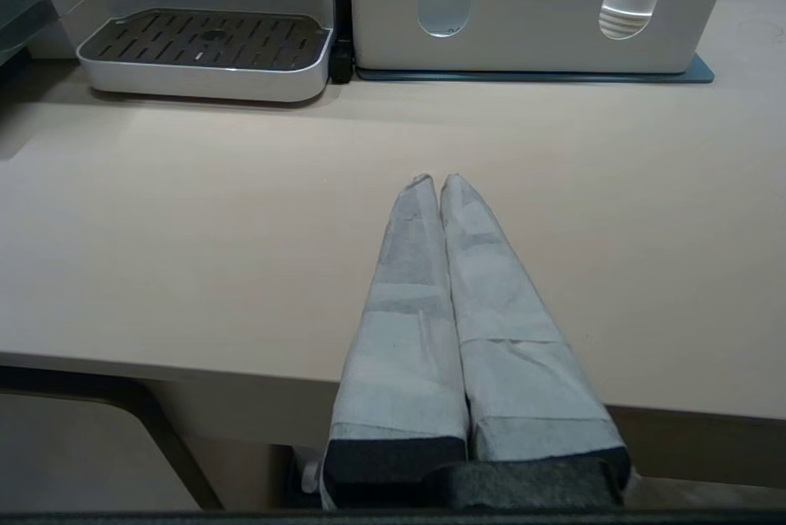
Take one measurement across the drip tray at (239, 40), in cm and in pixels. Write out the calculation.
True span ≈ 18.4 cm
Opposite edges: (96, 33), (322, 45)
Span in pixels = √((322 - 96)² + (45 - 33)²) = 226 px
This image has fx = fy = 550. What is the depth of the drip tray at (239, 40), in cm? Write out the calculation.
Depth = focal length × true span / span in pixels = 550 × 18.4 / 226 = 44.8 cm
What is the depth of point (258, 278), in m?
0.303
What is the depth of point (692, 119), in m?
0.419
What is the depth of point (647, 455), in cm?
28.5
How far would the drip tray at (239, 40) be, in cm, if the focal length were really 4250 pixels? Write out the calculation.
Depth = focal length × true span / span in pixels = 4250 × 18.4 / 226 = 346.0 cm
